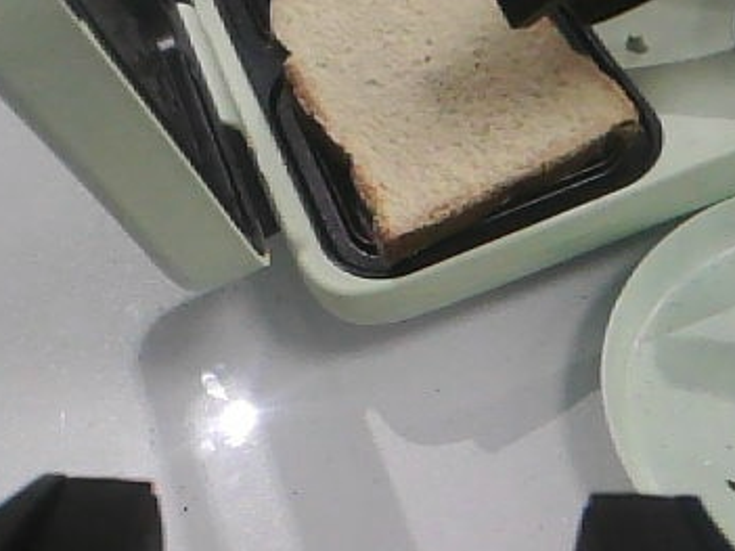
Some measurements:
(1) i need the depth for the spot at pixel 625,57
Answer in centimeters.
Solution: 41.6 centimeters or so.
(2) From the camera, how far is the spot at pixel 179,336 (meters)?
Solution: The camera is 0.444 meters from the spot at pixel 179,336.
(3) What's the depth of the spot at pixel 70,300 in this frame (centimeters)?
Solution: The depth is 46.5 centimeters.
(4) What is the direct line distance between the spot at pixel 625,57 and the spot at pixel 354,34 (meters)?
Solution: Around 0.109 meters, point to point.
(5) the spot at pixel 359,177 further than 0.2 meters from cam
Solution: yes
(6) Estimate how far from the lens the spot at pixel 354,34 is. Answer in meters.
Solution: Roughly 0.407 meters from the viewpoint.
